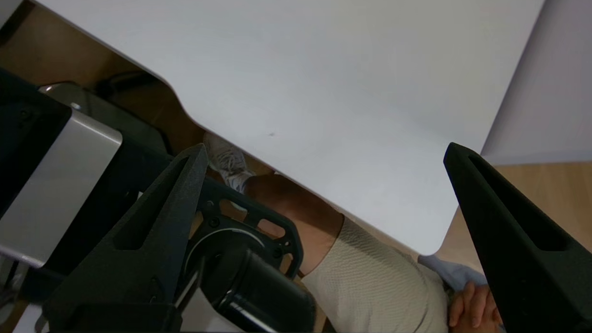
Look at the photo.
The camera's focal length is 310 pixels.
Question: What's the distance to the surface at (366, 88) from the camera position? I need it in cm. Just the number.
Answer: 46.9

Question: The surface at (478, 94) is how far from the camera? I need it in cm. Just the number.
Answer: 52.9

Question: From this vantage point, how far off is the surface at (174, 81)? I need it in cm. Just the number.
Answer: 39.0

Question: Give me the depth of the surface at (475, 34). I need it in cm. Just the number.
Answer: 53.8

Question: Could you estimate how far the surface at (267, 106) is from the camera? I need it in cm. Just the number.
Answer: 42.2

Question: I'd like the distance from the camera to the surface at (406, 11). I need it in cm. Just the number.
Answer: 49.8

